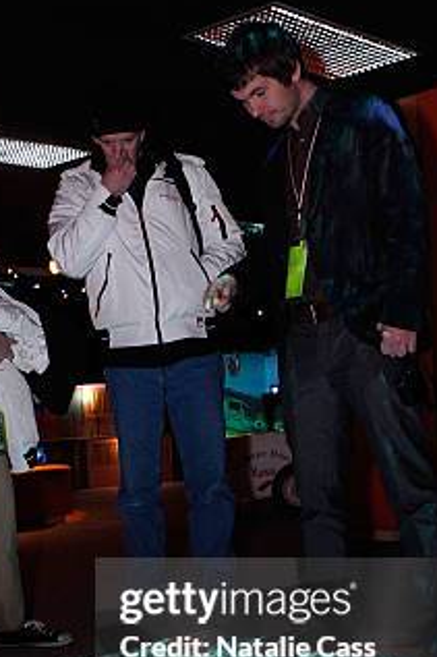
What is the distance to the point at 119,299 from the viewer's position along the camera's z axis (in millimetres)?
2674

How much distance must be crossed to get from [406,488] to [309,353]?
1.21 feet

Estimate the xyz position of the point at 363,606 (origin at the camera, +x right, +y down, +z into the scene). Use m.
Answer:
(0.39, 0.74, 2.80)

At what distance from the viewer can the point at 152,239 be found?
8.80ft

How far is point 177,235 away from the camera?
271cm

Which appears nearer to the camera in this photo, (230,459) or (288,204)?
(288,204)

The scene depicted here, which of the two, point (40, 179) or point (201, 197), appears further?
point (40, 179)

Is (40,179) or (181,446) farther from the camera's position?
(40,179)

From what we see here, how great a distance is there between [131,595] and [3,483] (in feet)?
1.63

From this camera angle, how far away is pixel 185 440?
2649 mm

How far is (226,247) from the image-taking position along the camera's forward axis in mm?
2734

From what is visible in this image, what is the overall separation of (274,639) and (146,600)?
1.15 ft

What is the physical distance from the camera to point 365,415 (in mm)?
2302

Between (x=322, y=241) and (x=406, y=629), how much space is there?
3.23 ft

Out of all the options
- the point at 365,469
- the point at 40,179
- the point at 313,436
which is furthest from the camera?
the point at 40,179

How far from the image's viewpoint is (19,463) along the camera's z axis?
2990mm

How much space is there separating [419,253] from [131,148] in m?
0.80

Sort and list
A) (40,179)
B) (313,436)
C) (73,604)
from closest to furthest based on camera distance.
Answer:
(313,436), (73,604), (40,179)

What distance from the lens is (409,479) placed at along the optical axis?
7.46 feet

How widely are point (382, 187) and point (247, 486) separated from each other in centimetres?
651

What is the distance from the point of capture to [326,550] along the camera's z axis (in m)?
2.40

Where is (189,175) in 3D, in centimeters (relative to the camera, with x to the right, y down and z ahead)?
(-8, -40, 278)

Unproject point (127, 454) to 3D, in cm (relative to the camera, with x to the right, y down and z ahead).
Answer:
(-23, 32, 265)
